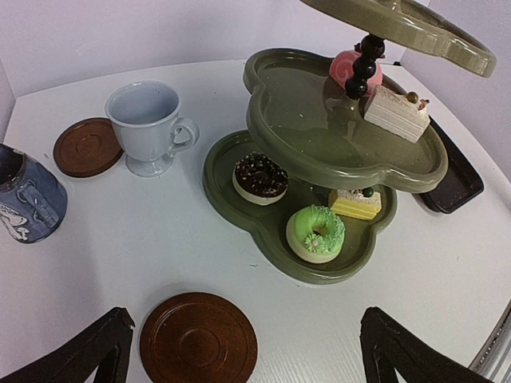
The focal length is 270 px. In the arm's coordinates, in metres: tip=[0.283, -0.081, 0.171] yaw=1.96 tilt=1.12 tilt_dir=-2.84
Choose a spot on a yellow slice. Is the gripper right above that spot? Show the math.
Yellow slice: pixel (356, 203)
Spot straight below the gripper: (214, 351)
Offset right in the image ≈ 0.164 m
Offset up in the image ≈ 0.168 m
Image right, in the arm's axes = (cos(yaw), sin(yaw)) = (cos(1.96), sin(1.96)) = (-0.379, 0.925)
Image up, in the arm's axes = (-sin(yaw), cos(yaw)) = (-0.925, -0.379)
Move = offset right × image right + offset up × image up = 0.164 × (-0.379, 0.925) + 0.168 × (-0.925, -0.379) = (-0.218, 0.088) m
Target = tip + move = (0.283, -0.081) + (-0.218, 0.088) = (0.065, 0.007) m
Distance to move = √((-0.218)² + 0.088²) = 0.235 m
Lined up (within 0.02 m)? 0.235 ≥ 0.02, so no
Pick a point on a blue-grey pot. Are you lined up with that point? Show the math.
Blue-grey pot: pixel (29, 195)
Spot straight below the gripper: (214, 351)
Offset right in the image ≈ -0.192 m
Offset up in the image ≈ 0.099 m
Image right, in the arm's axes = (cos(yaw), sin(yaw)) = (cos(1.96), sin(1.96)) = (-0.379, 0.925)
Image up, in the arm's axes = (-sin(yaw), cos(yaw)) = (-0.925, -0.379)
Move = offset right × image right + offset up × image up = -0.192 × (-0.379, 0.925) + 0.099 × (-0.925, -0.379) = (-0.019, -0.215) m
Target = tip + move = (0.283, -0.081) + (-0.019, -0.215) = (0.264, -0.296) m
Distance to move = √((-0.019)² + (-0.215)²) = 0.216 m
Lined up (within 0.02 m)? 0.216 ≥ 0.02, so no
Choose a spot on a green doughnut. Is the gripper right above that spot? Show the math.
Green doughnut: pixel (315, 233)
Spot straight below the gripper: (214, 351)
Offset right in the image ≈ 0.107 m
Offset up in the image ≈ 0.130 m
Image right, in the arm's axes = (cos(yaw), sin(yaw)) = (cos(1.96), sin(1.96)) = (-0.379, 0.925)
Image up, in the arm's axes = (-sin(yaw), cos(yaw)) = (-0.925, -0.379)
Move = offset right × image right + offset up × image up = 0.107 × (-0.379, 0.925) + 0.130 × (-0.925, -0.379) = (-0.161, 0.050) m
Target = tip + move = (0.283, -0.081) + (-0.161, 0.050) = (0.122, -0.031) m
Distance to move = √((-0.161)² + 0.050²) = 0.169 m
Lined up (within 0.02 m)? 0.169 ≥ 0.02, so no
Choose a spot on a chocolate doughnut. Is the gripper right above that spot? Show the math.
Chocolate doughnut: pixel (259, 176)
Spot straight below the gripper: (214, 351)
Offset right in the image ≈ 0.040 m
Offset up in the image ≈ 0.195 m
Image right, in the arm's axes = (cos(yaw), sin(yaw)) = (cos(1.96), sin(1.96)) = (-0.379, 0.925)
Image up, in the arm's axes = (-sin(yaw), cos(yaw)) = (-0.925, -0.379)
Move = offset right × image right + offset up × image up = 0.040 × (-0.379, 0.925) + 0.195 × (-0.925, -0.379) = (-0.196, -0.037) m
Target = tip + move = (0.283, -0.081) + (-0.196, -0.037) = (0.087, -0.118) m
Distance to move = √((-0.196)² + (-0.037)²) = 0.199 m
Lined up (within 0.02 m)? 0.199 ≥ 0.02, so no
